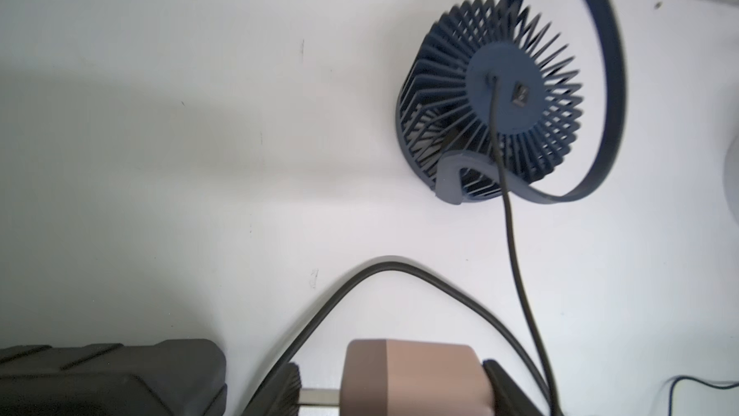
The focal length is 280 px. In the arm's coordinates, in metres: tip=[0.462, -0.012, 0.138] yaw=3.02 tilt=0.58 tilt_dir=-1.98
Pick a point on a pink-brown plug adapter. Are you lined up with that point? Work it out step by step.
Pink-brown plug adapter: pixel (415, 406)
Where the gripper would land: (390, 376)
Error right in the image ~ 0.000 m
Error up in the image ~ 0.005 m (measured in the arm's xy plane; from this camera angle, the point appears below the landing spot)
Image right, in the arm's axes = (cos(yaw), sin(yaw)) = (cos(3.02), sin(3.02)) = (-0.993, 0.121)
Image up, in the arm's axes = (-sin(yaw), cos(yaw)) = (-0.121, -0.993)
Move = error right * image right + error up * image up = 0.000 * (-0.993, 0.121) + 0.005 * (-0.121, -0.993) = (-0.001, -0.005) m
Goal = tip + move = (0.462, -0.012) + (-0.001, -0.005) = (0.461, -0.017) m
Distance to move = sqrt((-0.001)**2 + (-0.005)**2) = 0.005 m
Lined up (within 0.02 m)? 0.005 < 0.02, so yes
